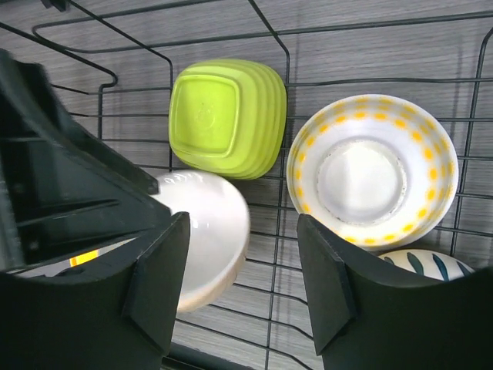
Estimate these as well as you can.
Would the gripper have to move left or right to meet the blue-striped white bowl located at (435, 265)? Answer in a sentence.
Relative to the end effector, the blue-striped white bowl located at (435, 265) falls on the right.
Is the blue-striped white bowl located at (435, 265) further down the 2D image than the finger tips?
Yes.
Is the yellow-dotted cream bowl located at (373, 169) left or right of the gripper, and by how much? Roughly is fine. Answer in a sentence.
The off-center distance of the yellow-dotted cream bowl located at (373, 169) from the gripper centerline is 9cm right.
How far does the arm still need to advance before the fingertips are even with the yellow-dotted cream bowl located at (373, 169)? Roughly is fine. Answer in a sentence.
Counting only the direction the gripper points, the yellow-dotted cream bowl located at (373, 169) is ahead of the jaw tips by 6cm.
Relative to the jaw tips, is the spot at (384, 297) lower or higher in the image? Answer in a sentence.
In the image, the spot at (384, 297) appears lower than the jaw tips.
